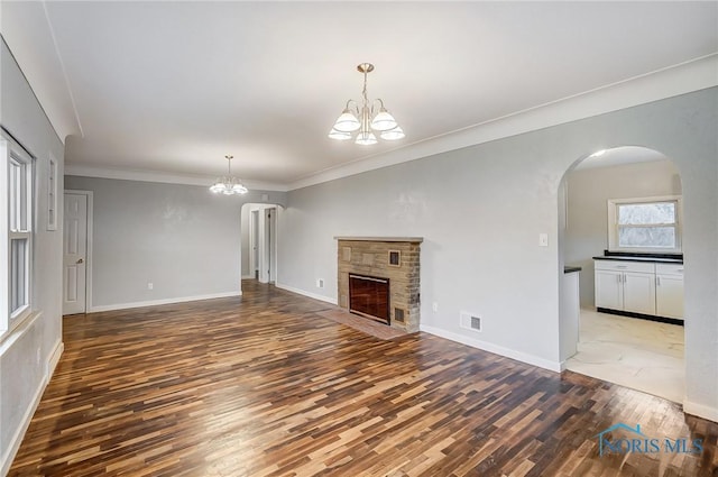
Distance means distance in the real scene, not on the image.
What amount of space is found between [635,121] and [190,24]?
11.2ft

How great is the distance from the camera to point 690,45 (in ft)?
7.50

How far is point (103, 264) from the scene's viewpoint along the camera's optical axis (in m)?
6.11

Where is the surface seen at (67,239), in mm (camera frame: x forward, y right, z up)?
(5762, -4865, -19)

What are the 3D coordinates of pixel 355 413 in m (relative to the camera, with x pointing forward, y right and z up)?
(2.57, -0.03, -1.30)

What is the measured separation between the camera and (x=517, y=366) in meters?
3.51

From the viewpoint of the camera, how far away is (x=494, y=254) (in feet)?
12.9

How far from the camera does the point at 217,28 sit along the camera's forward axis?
206 cm

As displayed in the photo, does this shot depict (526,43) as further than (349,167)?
No

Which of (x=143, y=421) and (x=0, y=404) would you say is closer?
(x=0, y=404)

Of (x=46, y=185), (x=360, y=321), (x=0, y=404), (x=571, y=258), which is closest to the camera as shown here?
(x=0, y=404)

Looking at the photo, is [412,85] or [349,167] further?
[349,167]

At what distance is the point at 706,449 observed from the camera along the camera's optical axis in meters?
2.15

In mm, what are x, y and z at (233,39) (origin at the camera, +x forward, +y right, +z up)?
(2182, -792, 1257)

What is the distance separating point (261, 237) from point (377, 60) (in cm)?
801

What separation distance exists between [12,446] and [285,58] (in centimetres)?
296

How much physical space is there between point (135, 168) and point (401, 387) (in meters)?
6.04

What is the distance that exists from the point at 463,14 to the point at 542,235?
2.34 meters

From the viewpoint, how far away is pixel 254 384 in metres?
3.07

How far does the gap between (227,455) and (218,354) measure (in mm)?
1918

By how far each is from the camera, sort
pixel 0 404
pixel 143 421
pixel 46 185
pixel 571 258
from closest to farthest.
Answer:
pixel 0 404 → pixel 143 421 → pixel 46 185 → pixel 571 258

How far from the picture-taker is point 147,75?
2.67 meters

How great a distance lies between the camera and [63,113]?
3.40 metres
